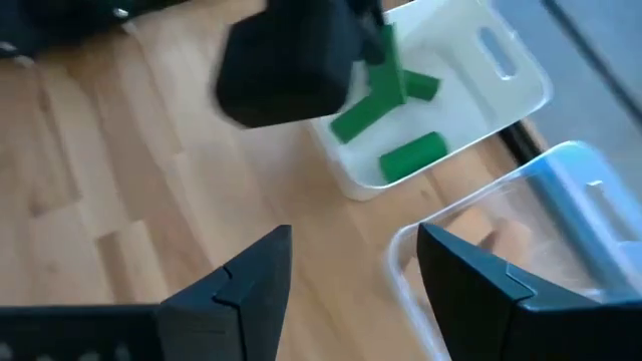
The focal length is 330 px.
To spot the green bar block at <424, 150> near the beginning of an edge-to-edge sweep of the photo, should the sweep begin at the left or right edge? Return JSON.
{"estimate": "right"}
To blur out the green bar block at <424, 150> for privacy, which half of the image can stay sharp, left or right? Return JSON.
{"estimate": "left"}
